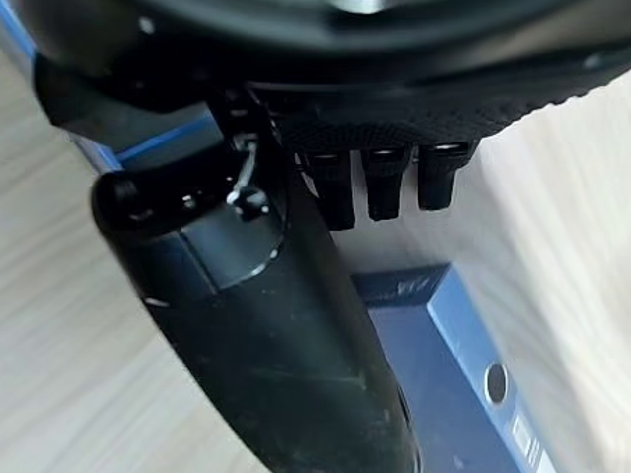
The photo places the surface at (393, 380) at a depth of 8.9 centimetres.
Between the surface at (177, 438) and the surface at (165, 287), the one that comes first in depth is the surface at (165, 287).
The surface at (493, 265) is at a depth of 16.9 centimetres.
Of the surface at (224, 145) and the surface at (316, 164), the lower depth value goes to the surface at (224, 145).
The camera is separated from the surface at (517, 106) by 6.5 centimetres.
The direct distance between the surface at (493, 265) and the surface at (316, 164) works out to 9.1 centimetres.
A straight line from the surface at (393, 380) to the surface at (224, 145) would be 6.0 centimetres long.
